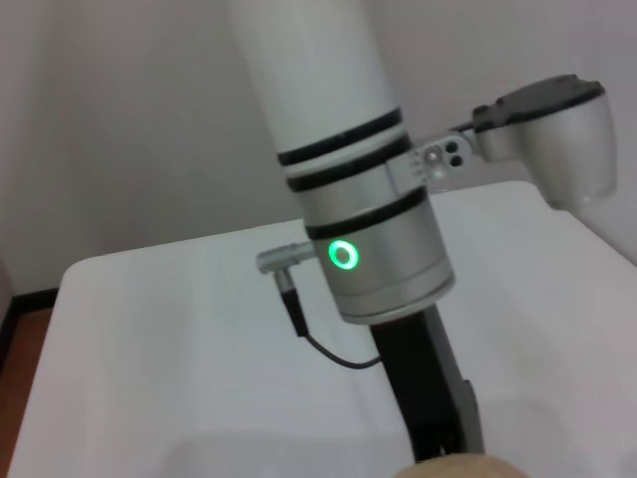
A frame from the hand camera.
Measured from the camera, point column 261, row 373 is 0.518m away.
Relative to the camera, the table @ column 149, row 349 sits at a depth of 0.559m.
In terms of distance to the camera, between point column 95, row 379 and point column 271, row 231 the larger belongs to point column 271, row 231.
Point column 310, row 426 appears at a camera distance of 0.464m.
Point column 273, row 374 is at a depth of 0.515m.
